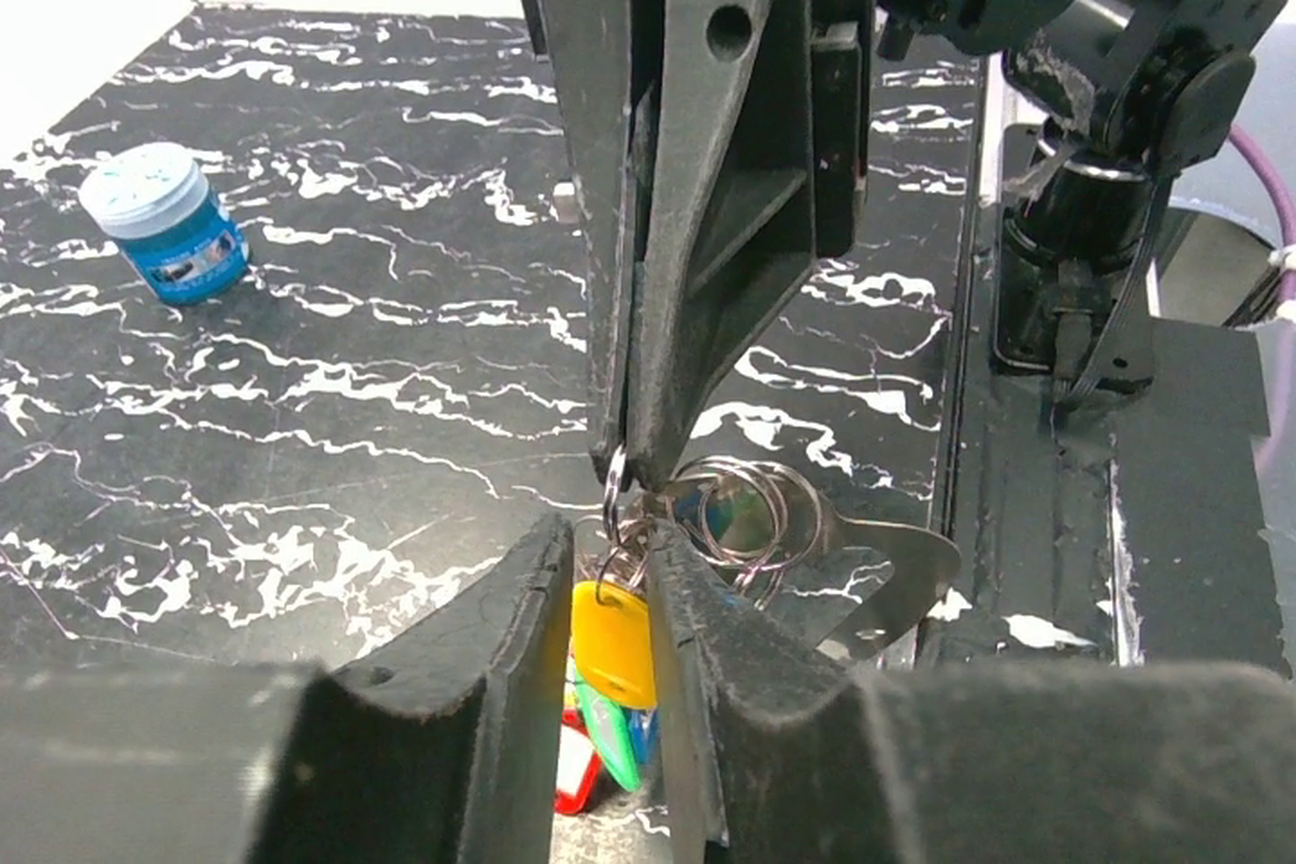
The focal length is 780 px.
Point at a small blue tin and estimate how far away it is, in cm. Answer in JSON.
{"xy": [148, 198], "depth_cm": 42.5}
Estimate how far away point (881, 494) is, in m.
0.34
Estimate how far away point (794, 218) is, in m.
0.18
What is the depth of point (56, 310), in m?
0.49
